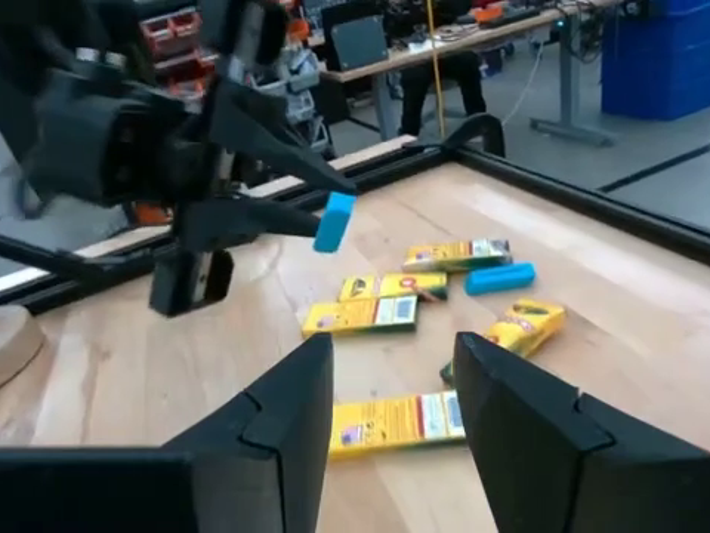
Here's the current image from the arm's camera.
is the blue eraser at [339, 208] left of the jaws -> yes
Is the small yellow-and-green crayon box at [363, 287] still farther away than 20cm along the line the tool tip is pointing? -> yes
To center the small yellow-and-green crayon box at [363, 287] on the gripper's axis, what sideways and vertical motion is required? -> 4mm to the right and 115mm down
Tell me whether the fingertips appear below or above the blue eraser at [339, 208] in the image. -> below
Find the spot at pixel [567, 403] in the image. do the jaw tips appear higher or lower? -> higher
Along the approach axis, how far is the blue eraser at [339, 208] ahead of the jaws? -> roughly 135mm
